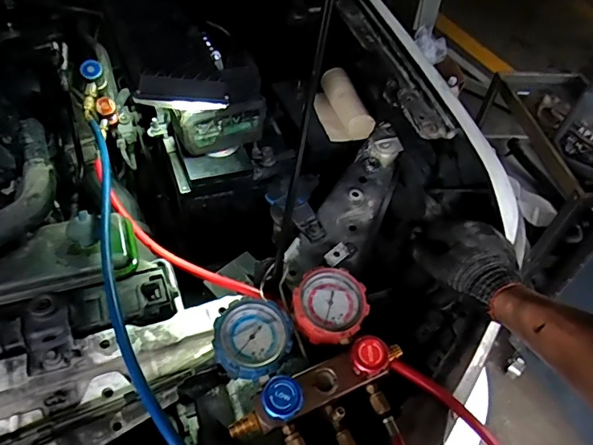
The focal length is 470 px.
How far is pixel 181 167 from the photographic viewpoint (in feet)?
2.05

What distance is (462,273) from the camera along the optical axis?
495 mm

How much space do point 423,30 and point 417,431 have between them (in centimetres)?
182.5

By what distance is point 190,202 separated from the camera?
2.076ft

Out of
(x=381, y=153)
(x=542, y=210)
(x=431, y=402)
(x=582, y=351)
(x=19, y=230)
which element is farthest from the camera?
(x=542, y=210)

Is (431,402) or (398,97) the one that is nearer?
(431,402)

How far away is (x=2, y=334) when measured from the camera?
0.46 metres

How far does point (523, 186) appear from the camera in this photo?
4.829 ft

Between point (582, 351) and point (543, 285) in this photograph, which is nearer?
point (582, 351)

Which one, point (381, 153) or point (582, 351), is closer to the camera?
point (582, 351)

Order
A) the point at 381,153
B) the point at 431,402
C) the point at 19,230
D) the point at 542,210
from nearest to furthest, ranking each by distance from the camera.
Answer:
the point at 431,402 → the point at 19,230 → the point at 381,153 → the point at 542,210

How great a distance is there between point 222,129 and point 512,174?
119.6 cm

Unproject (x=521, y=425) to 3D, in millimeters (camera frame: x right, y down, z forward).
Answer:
(660, 594, 1384)

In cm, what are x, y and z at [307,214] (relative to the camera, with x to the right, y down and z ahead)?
(1.4, -1.1, 60.4)

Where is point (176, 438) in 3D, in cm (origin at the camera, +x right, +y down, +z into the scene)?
(-9.5, 17.1, 37.3)

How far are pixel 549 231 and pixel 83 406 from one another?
1.27m

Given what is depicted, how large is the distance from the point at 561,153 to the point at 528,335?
3.094 ft

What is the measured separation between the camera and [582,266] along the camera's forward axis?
112.5 centimetres

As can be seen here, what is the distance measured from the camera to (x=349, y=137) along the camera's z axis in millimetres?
723

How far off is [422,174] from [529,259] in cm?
87.7

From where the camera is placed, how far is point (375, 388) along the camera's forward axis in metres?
0.43

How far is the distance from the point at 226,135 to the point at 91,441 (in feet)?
1.23

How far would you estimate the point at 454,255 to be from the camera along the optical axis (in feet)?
1.66
